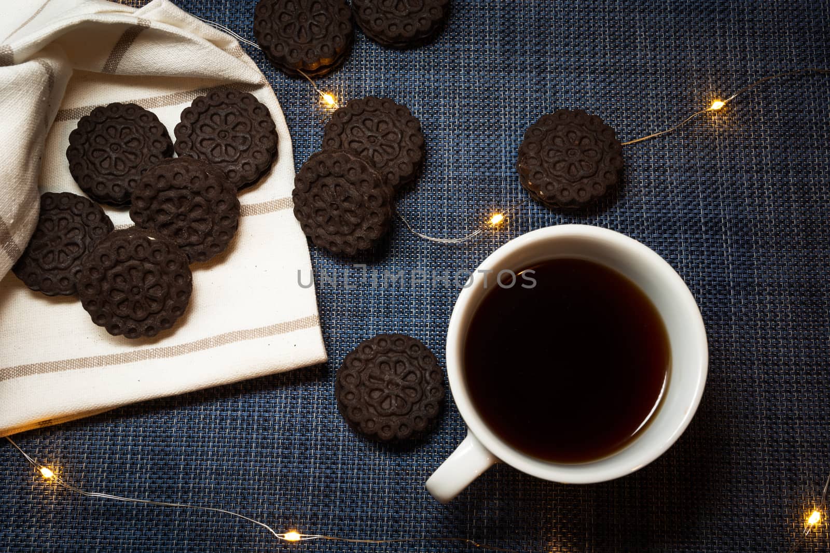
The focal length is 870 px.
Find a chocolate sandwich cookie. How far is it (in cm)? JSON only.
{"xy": [135, 283], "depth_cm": 36.2}
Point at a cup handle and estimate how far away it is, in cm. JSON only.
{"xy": [460, 469], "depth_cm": 30.4}
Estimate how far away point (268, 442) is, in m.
0.382
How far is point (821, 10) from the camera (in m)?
0.404
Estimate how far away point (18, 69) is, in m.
0.355
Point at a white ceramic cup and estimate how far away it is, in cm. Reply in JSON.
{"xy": [673, 394], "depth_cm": 32.1}
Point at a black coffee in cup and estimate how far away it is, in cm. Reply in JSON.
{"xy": [566, 360], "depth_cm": 34.4}
